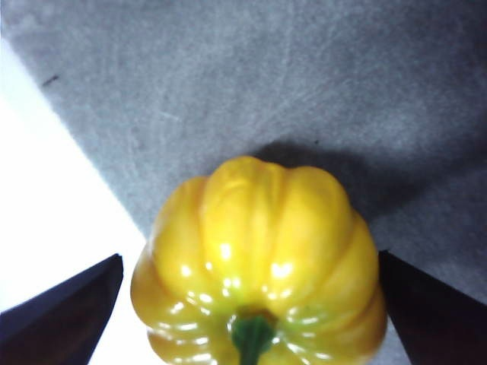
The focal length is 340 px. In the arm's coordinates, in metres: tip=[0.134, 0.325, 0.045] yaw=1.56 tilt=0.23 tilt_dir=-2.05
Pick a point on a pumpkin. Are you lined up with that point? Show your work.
Pumpkin: pixel (259, 266)
Going straight down, the gripper lands at: (252, 263)
Error right in the image ≈ 0.008 m
Error up in the image ≈ 0.017 m
Image right, in the arm's axes = (cos(yaw), sin(yaw)) = (cos(1.56), sin(1.56)) = (0.011, 1.000)
Image up, in the arm's axes = (-sin(yaw), cos(yaw)) = (-1.000, 0.011)
Move = error right * image right + error up * image up = 0.008 * (0.011, 1.000) + 0.017 * (-1.000, 0.011) = (-0.017, 0.008) m
Target = tip + move = (0.134, 0.325) + (-0.017, 0.008) = (0.117, 0.333) m
Length of the move = sqrt((-0.017)^2 + 0.008^2) = 0.019 m
Lined up (within 0.02 m)? 0.019 < 0.02, so yes
